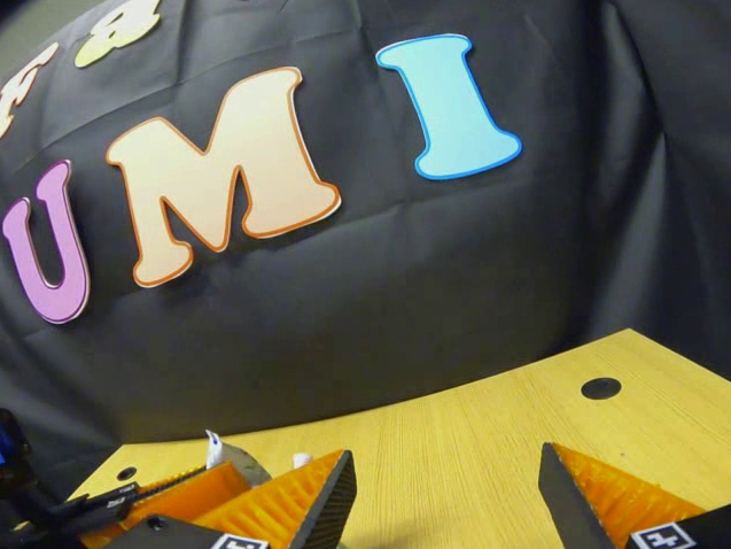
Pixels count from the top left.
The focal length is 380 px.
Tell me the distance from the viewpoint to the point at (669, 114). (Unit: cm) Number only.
40.3
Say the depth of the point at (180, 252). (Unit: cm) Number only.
52.8
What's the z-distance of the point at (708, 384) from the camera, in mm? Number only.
260
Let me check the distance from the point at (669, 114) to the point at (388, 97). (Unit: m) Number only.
0.473
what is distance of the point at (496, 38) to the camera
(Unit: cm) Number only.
45.7
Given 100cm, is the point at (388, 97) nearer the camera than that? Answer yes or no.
yes
